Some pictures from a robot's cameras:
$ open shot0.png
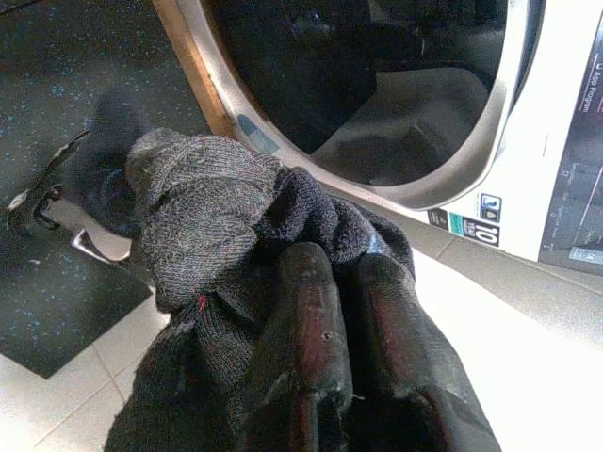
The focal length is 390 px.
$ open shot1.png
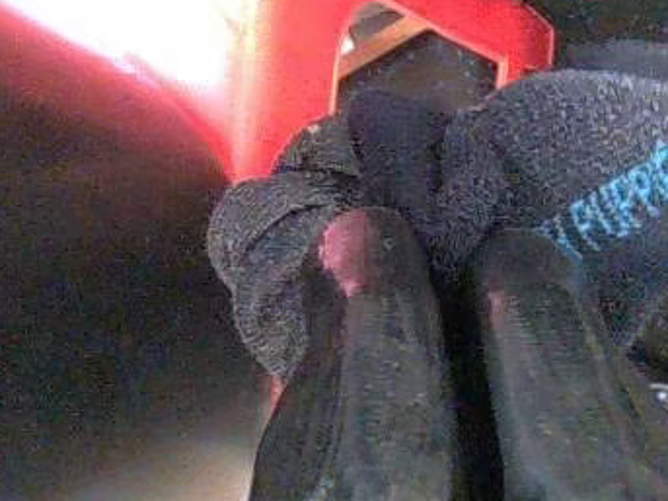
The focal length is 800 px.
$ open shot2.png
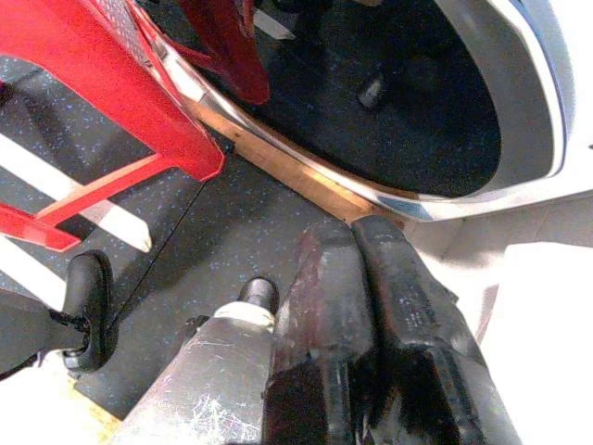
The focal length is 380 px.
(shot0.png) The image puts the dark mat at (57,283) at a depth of 644mm.
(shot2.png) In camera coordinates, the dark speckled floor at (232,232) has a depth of 648mm.
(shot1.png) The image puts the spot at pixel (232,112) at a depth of 295mm.
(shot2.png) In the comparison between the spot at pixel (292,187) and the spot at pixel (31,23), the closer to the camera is the spot at pixel (31,23).
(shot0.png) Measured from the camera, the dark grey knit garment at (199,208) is 97mm away.
